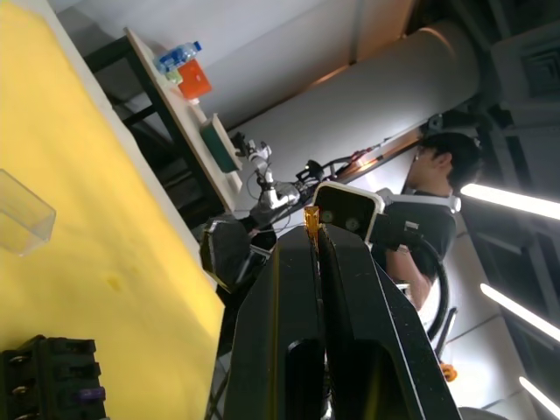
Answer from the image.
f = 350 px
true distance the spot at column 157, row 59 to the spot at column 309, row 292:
55.5 inches
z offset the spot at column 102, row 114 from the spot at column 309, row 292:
18.8 inches
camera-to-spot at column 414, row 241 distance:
8.7 inches
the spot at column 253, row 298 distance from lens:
2.7 inches
